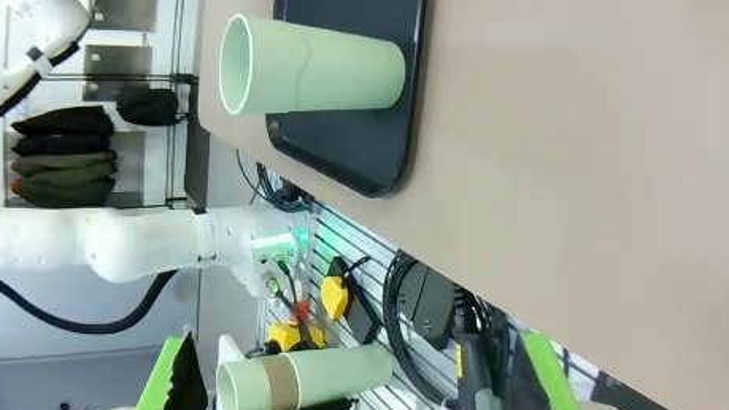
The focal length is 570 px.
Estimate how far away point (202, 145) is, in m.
4.277
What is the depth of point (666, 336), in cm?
30.8
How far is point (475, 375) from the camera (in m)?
0.610
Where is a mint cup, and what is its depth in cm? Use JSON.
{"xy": [281, 67], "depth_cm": 45.8}
